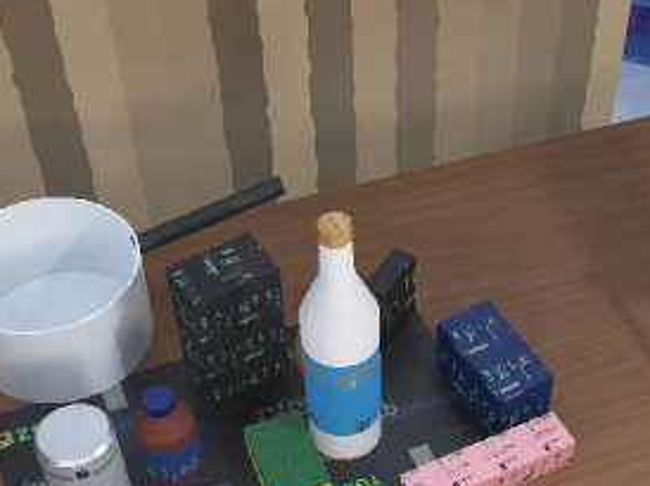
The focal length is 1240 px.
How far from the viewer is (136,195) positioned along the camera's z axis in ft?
5.655

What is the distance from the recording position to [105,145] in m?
1.653

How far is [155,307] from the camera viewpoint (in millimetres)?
1446

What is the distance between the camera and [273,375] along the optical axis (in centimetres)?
136.3

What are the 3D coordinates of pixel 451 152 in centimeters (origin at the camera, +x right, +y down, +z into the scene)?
(18.7, -13.3, 184.8)

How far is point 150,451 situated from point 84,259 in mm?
329

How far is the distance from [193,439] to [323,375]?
0.150 m

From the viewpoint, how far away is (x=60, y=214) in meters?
1.424

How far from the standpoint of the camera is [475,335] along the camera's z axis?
51.19 inches

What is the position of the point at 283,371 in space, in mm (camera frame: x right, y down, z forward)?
(-46, 140, 1367)

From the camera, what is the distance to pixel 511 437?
1245mm

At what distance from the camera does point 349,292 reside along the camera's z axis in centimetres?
113.5

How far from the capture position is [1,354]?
4.274 feet

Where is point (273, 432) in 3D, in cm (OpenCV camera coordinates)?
(-5.3, 19.3, 127.0)

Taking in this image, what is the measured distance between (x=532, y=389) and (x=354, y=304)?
0.236m
